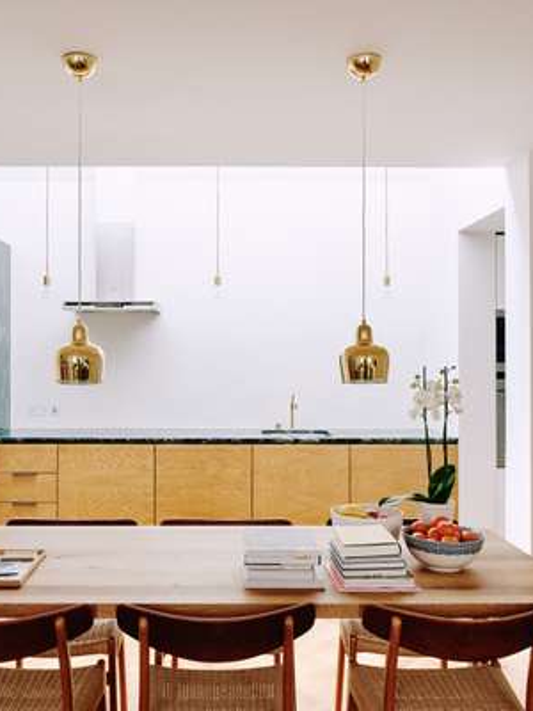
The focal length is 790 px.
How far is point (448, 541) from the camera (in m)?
2.373
